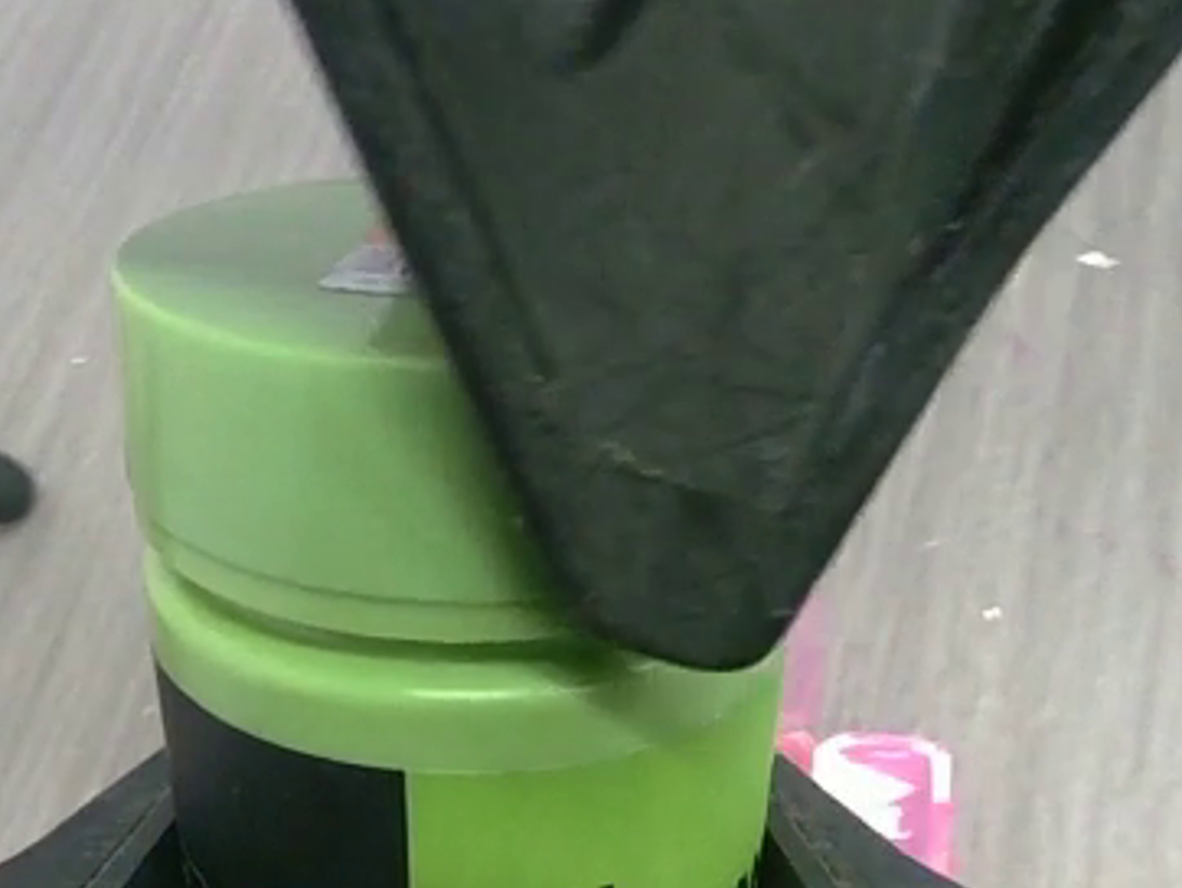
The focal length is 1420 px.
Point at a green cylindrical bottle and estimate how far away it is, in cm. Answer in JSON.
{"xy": [471, 788], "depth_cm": 9.2}
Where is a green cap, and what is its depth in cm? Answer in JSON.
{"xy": [318, 494], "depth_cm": 8.5}
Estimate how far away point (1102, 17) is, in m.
0.061
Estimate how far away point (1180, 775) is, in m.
0.315
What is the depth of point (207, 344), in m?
0.085
